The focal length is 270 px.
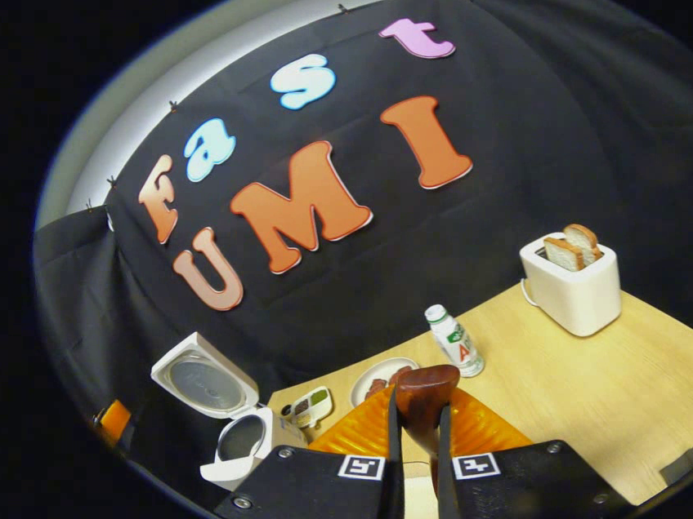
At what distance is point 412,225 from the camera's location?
28.25 inches

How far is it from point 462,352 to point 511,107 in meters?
0.790

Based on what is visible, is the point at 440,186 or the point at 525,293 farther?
the point at 440,186

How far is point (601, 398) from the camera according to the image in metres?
0.186

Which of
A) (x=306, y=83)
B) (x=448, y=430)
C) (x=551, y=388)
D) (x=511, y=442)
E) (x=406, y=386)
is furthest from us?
(x=306, y=83)

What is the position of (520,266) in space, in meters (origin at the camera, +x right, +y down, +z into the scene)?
(0.544, 0.021, 0.689)

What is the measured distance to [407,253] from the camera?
29.30 inches

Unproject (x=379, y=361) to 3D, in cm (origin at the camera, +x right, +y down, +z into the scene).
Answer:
(8.4, 33.8, 71.0)

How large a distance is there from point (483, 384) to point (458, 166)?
63.5 cm

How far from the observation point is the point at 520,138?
1.878ft

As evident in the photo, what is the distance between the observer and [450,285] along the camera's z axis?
0.750m

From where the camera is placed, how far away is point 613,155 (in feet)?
1.389

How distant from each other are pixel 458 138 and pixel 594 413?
0.792 m

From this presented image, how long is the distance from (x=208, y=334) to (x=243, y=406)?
2.034 ft

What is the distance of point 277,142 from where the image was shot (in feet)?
2.315

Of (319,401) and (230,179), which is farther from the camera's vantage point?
(230,179)

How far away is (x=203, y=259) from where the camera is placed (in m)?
0.870
